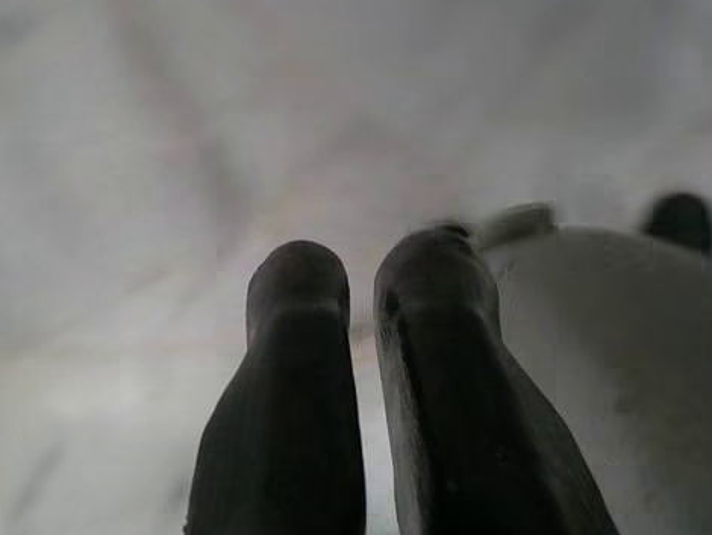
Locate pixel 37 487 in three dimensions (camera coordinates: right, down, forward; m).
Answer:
(-0.372, 0.257, 0.703)

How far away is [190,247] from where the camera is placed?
610 millimetres

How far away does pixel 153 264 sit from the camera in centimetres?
62.0

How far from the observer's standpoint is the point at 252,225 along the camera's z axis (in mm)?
599

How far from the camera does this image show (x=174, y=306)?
0.622 m

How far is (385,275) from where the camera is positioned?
0.094 meters

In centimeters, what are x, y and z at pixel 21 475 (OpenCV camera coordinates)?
(-39.1, 24.4, 70.5)

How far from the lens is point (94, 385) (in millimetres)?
657

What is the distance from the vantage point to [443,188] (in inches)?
22.94

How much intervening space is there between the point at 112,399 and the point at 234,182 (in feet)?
0.898

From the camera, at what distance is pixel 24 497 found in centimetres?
71.0
